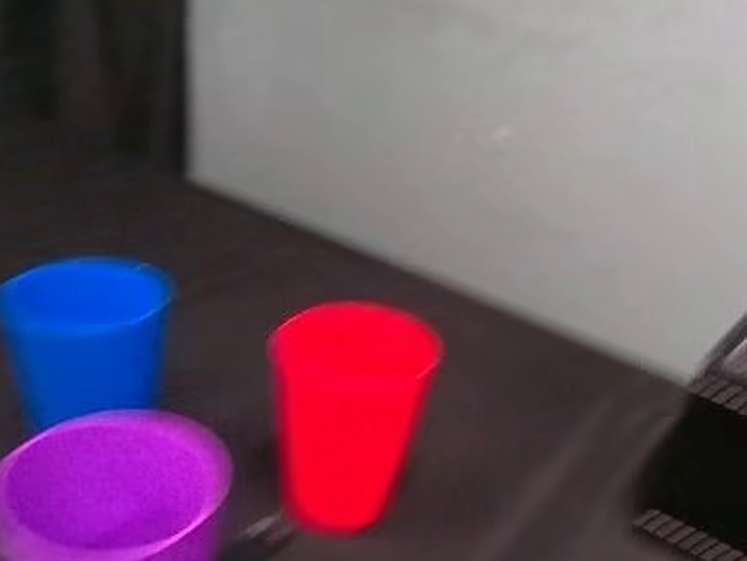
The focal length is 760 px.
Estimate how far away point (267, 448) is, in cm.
36.9
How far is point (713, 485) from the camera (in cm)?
31.8
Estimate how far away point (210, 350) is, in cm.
43.9
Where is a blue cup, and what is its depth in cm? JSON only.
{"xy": [93, 302], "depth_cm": 33.9}
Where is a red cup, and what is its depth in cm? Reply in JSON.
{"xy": [354, 364], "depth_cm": 34.1}
